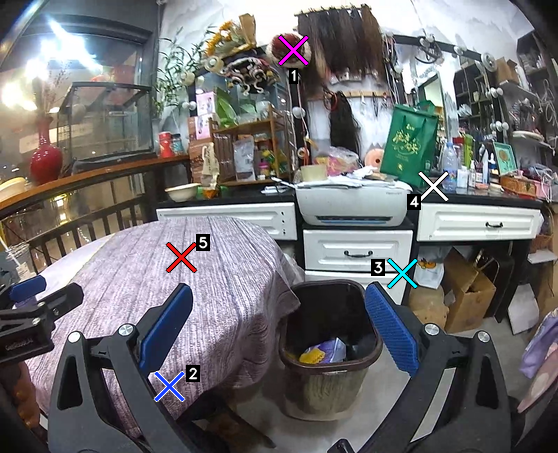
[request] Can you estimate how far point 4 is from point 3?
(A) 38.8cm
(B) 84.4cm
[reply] (A) 38.8cm
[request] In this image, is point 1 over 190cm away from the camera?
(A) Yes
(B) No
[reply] (B) No
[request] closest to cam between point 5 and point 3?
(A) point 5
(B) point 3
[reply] (A) point 5
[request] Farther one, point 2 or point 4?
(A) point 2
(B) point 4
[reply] (B) point 4
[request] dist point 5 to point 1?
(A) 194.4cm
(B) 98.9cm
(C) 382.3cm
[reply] (B) 98.9cm
